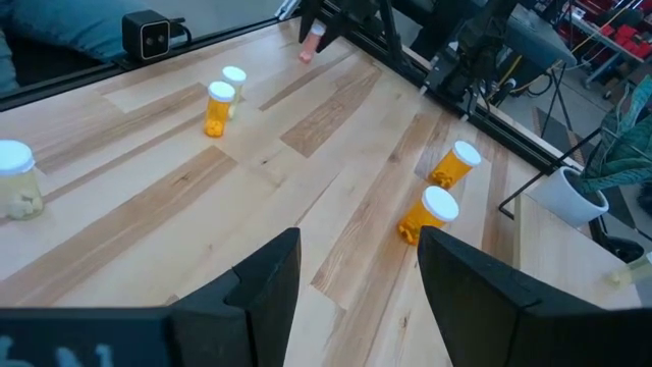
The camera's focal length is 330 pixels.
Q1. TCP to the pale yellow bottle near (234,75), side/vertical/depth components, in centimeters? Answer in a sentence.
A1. Using the gripper's own axes, the move from the fingertips to the pale yellow bottle near (234,75) is 11.9 cm to the left, 4.1 cm up and 29.4 cm forward.

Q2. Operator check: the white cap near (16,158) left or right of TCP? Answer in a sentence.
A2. With the gripper as reference, the white cap near (16,158) sits to the left.

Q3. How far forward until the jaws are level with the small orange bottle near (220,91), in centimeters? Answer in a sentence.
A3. The gripper's remaining advance to be level with the small orange bottle near (220,91) is 26.1 cm.

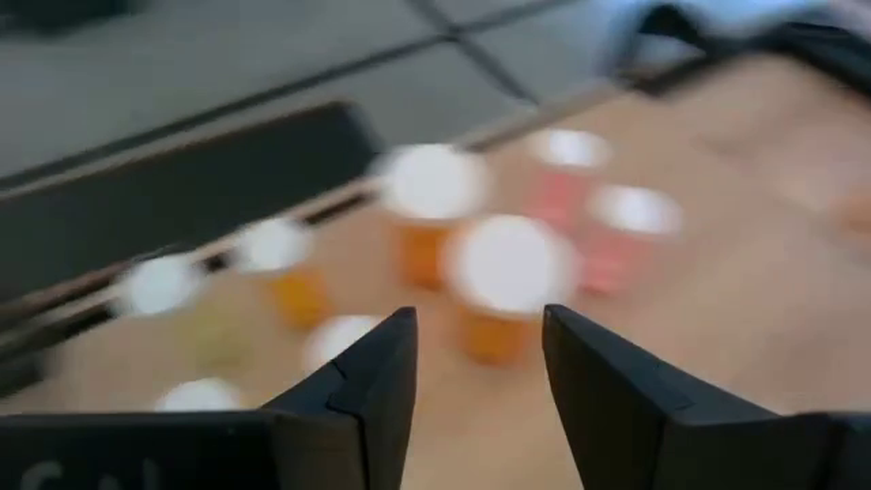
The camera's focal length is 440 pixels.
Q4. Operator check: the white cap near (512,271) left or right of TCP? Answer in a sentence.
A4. With the gripper as reference, the white cap near (512,271) sits to the right.

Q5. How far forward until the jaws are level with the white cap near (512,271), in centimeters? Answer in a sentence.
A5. The gripper's remaining advance to be level with the white cap near (512,271) is 5.7 cm.

